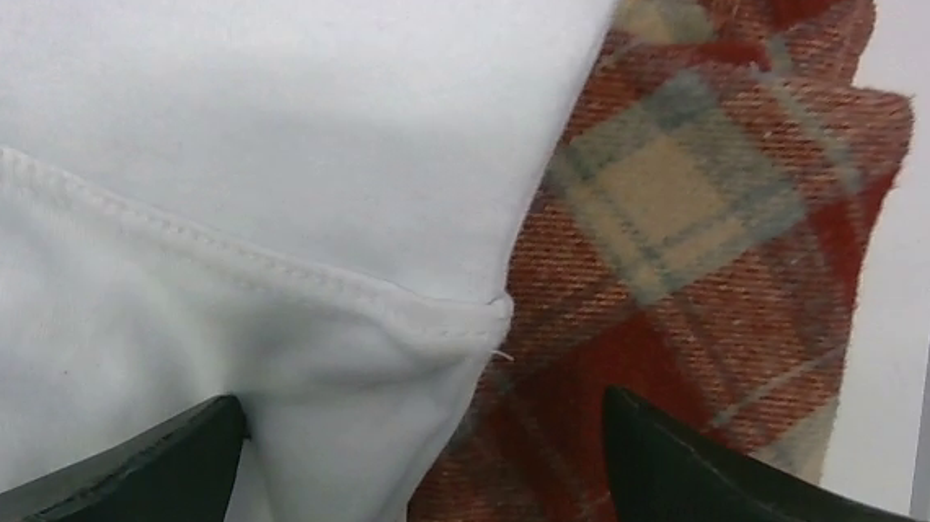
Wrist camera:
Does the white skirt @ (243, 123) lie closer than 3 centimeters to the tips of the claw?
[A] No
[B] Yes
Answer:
[A]
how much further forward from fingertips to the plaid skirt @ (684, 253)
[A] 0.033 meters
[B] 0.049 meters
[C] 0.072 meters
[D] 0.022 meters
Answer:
[A]
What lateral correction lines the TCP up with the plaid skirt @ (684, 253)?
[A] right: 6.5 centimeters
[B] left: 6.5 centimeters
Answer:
[A]
